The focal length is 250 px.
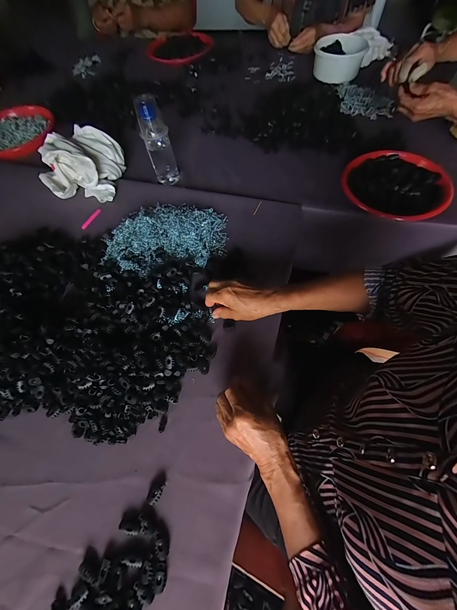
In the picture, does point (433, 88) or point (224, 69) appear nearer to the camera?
point (433, 88)

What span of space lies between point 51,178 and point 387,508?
875mm

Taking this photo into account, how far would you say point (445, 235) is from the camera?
0.57 meters

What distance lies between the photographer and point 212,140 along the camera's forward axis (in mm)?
746

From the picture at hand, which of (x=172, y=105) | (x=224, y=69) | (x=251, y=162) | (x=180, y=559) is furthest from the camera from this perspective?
(x=224, y=69)

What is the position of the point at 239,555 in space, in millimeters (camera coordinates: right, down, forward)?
(25, 591, 586)

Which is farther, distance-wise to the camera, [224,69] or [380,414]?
[224,69]

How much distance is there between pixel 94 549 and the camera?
1.067ft

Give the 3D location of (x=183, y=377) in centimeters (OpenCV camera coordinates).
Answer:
(-7.5, 12.1, 41.7)

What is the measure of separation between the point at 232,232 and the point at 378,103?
2.246ft

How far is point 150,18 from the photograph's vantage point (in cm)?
103.2

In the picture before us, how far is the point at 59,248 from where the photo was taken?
53.1cm

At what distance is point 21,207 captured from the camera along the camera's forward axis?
0.65 metres

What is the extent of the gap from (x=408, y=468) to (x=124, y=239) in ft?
1.87

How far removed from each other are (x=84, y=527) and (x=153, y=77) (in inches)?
49.65

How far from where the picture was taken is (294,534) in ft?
0.92

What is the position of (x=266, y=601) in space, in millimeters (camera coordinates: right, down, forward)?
(102, 795, 666)

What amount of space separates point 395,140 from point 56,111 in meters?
1.10

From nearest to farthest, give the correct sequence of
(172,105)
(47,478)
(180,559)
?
(180,559)
(47,478)
(172,105)

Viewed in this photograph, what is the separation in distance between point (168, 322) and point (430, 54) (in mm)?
865

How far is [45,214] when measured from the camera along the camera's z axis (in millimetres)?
629

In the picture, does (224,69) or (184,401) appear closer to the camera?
(184,401)

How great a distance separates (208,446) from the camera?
37.0 cm
